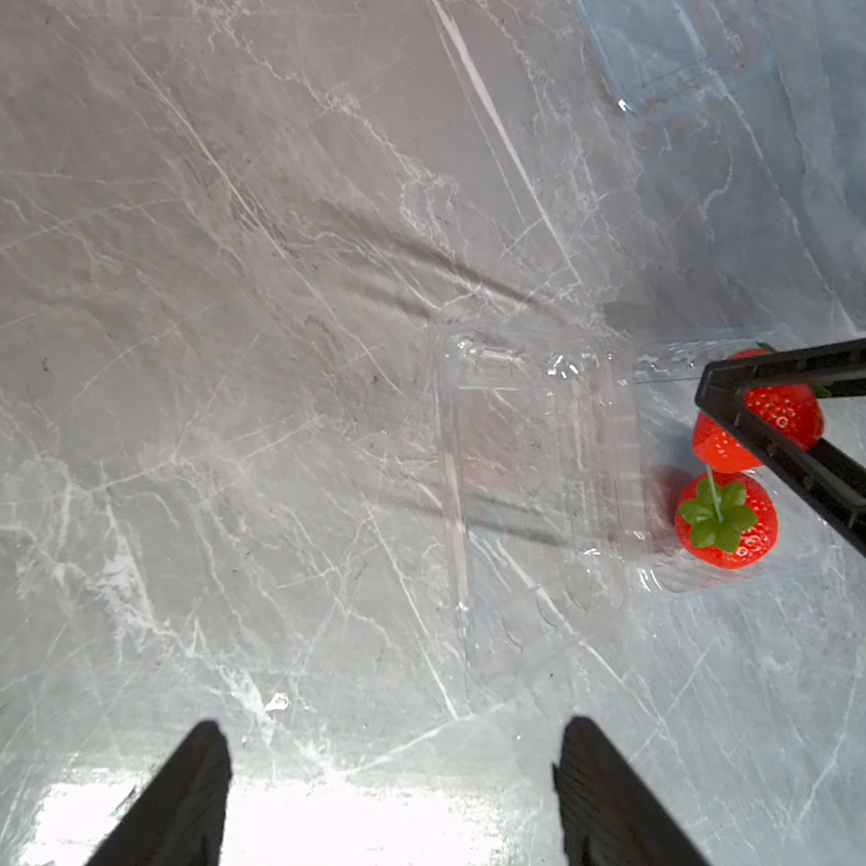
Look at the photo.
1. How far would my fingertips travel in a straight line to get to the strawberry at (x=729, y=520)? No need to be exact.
Roughly 0.20 m.
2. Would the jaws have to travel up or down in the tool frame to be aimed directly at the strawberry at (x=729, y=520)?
Down.
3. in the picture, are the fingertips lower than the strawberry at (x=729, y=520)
Yes.
